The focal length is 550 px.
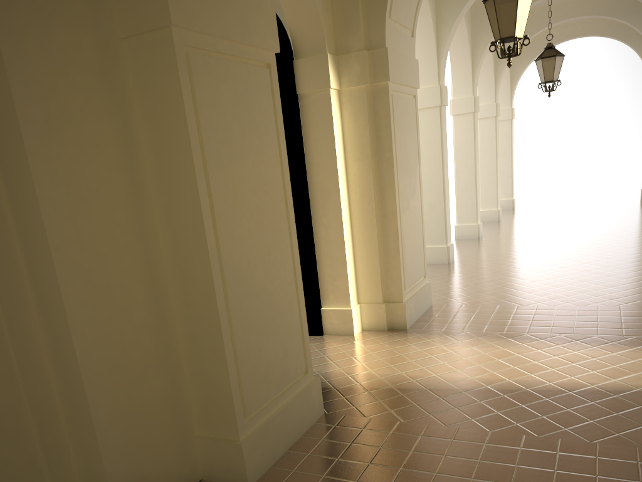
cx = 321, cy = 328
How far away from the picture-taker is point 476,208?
642 inches

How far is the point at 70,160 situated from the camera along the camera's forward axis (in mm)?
3585

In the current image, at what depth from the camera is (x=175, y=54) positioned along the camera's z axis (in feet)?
12.5

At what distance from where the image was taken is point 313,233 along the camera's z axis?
8.30 meters

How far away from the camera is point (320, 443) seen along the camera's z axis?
5.31 meters

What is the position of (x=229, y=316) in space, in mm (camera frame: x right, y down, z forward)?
(-748, -98, 4472)

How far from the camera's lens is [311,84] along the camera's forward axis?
7.59 m

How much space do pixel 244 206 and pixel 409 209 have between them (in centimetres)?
459

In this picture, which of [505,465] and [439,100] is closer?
[505,465]

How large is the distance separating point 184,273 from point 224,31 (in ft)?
6.17

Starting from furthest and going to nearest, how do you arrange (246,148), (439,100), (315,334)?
(439,100) → (315,334) → (246,148)

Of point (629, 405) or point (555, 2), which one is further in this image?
point (555, 2)

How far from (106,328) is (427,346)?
15.8ft

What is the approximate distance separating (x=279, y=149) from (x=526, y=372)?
3.78 m

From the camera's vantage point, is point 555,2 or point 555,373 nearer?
point 555,373

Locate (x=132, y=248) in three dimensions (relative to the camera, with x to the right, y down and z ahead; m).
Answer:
(-1.40, -0.59, 4.08)

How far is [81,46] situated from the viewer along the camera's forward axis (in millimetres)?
3635

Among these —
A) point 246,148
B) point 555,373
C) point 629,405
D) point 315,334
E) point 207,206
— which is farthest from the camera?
point 315,334

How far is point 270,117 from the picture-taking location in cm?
490

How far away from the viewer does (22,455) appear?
371 cm

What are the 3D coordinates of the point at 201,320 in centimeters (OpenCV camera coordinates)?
(-96, -7, 441)

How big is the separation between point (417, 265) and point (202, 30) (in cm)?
577

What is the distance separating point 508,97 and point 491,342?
17.8m
